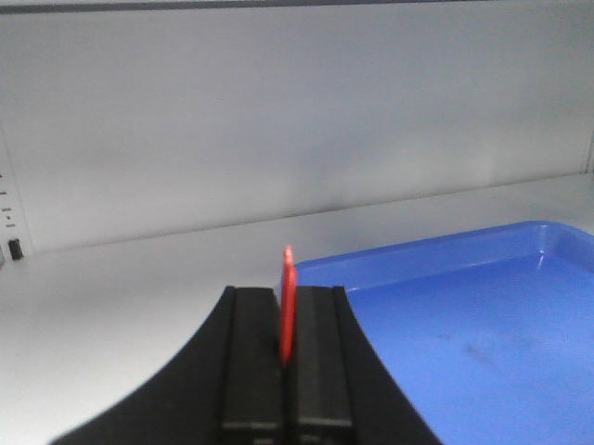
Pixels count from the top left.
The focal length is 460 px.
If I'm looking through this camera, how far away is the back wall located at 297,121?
57.9 cm
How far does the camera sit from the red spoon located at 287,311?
9.5 cm
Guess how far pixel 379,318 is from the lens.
39.3 cm
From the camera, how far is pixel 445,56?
60.9 cm
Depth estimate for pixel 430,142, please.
64.8 cm
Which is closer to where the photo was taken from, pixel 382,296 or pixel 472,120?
Pixel 382,296
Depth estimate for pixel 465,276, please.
45.1 cm
